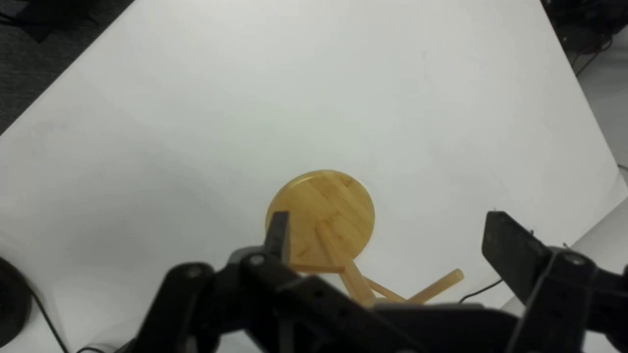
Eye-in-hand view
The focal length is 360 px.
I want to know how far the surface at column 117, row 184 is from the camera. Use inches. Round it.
The depth is 18 inches.
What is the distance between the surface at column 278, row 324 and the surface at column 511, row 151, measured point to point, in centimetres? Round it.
Best guess: 58 centimetres.
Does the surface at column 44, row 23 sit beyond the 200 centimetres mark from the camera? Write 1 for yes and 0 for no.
0
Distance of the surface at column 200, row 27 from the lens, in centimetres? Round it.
That's 41 centimetres.
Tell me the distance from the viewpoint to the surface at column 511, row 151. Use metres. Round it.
0.58 metres, roughly.
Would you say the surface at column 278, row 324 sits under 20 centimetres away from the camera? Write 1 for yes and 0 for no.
1
